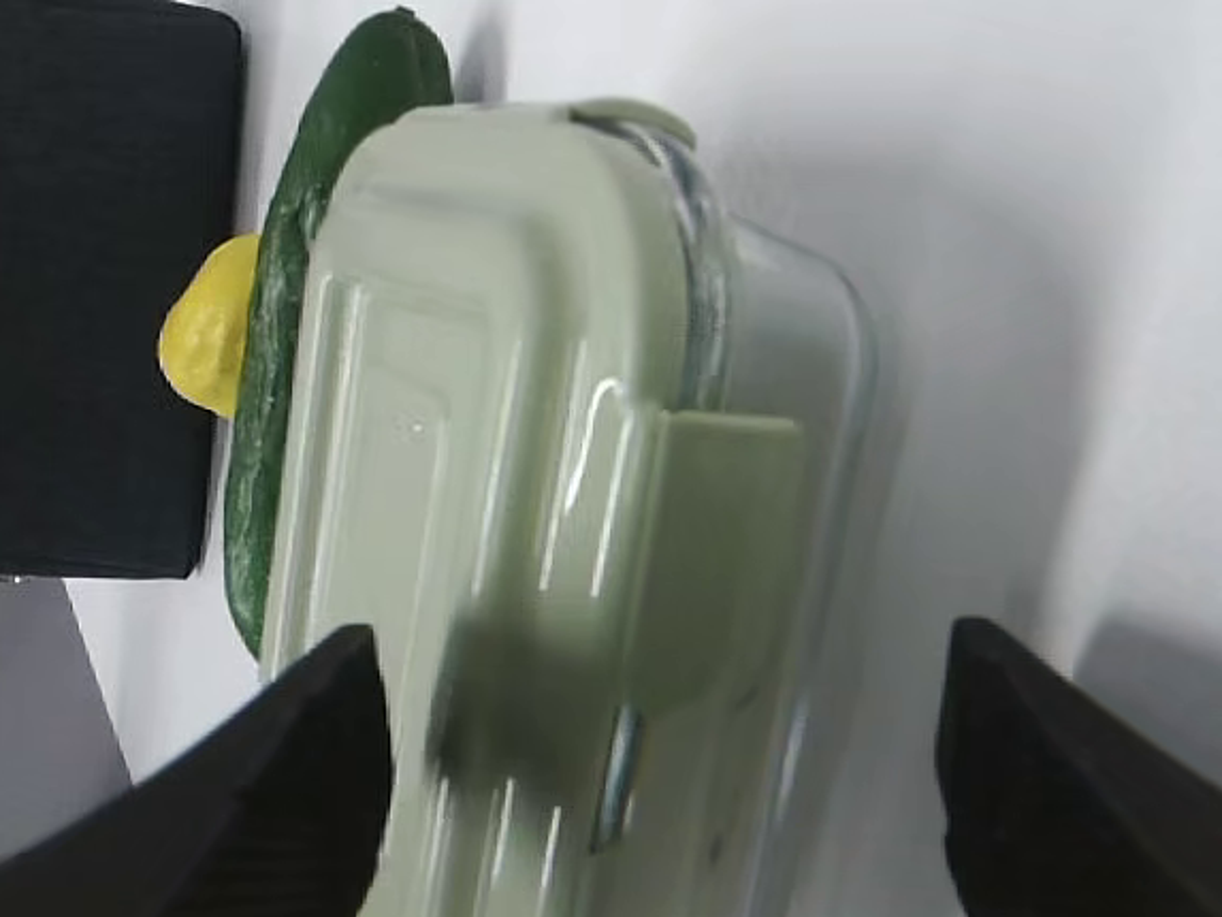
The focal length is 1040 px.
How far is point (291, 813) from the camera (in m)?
0.092
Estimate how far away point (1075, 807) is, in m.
0.085
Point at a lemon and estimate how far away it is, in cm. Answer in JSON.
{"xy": [205, 325], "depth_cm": 31.8}
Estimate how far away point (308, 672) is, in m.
0.102
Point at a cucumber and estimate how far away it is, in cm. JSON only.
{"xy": [391, 69], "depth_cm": 25.0}
